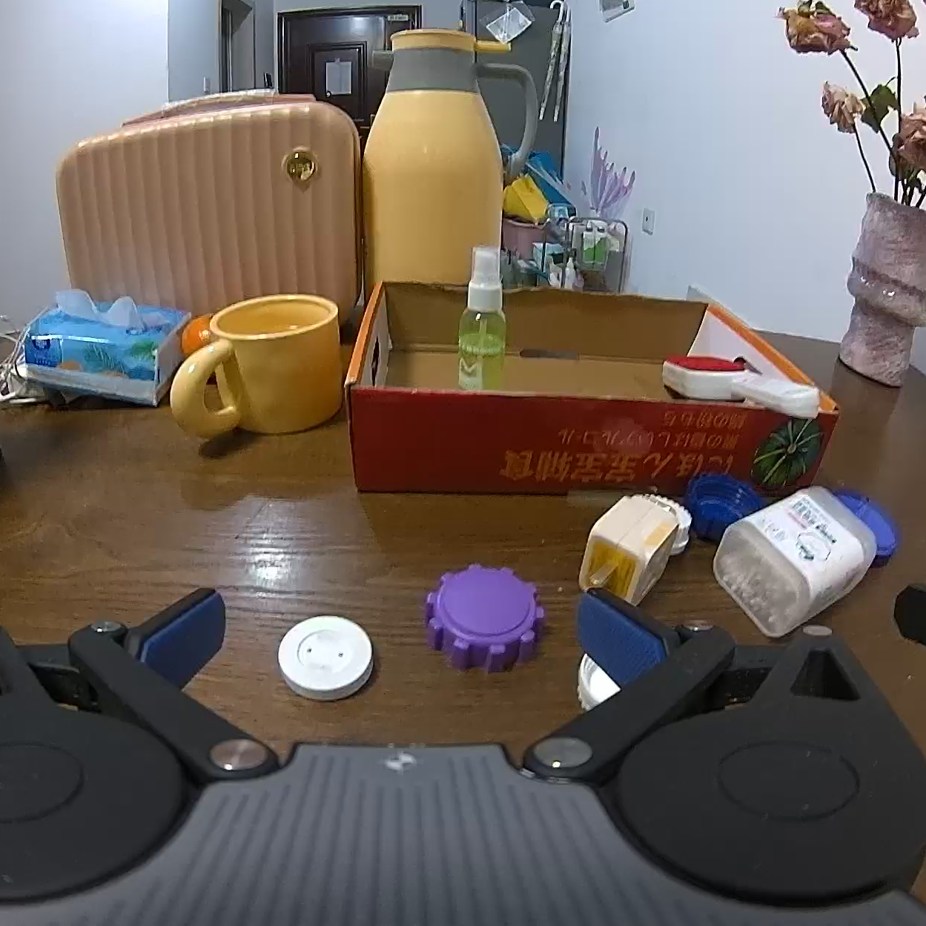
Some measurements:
> Tell me whether the white round cap seen at x=324, y=656 has to head closer to the camera or farther from the camera to reach the yellow mug.
A) closer B) farther
B
> Camera-relative depth: does the purple toothed lid move closer or farther to get to the yellow mug?
A) closer B) farther
B
> To land on the purple toothed lid, should the cardboard box seen at x=583, y=415 move up or down on screen?
A) up B) down
B
> Suppose the fingers open to 0.03 metres. Is the purple toothed lid too wide to slip between them?
A) Yes B) No
A
